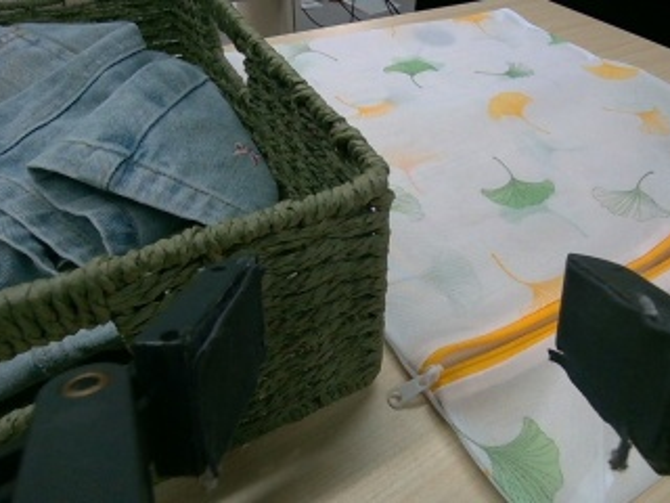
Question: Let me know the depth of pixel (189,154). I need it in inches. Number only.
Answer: 9.2

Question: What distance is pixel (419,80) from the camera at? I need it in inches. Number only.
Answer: 17.2

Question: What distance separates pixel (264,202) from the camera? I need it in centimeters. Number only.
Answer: 24.3

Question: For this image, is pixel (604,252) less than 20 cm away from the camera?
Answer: Nope

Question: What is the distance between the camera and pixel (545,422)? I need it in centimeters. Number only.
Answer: 20.0

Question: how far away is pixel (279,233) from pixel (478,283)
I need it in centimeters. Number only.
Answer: 16.6

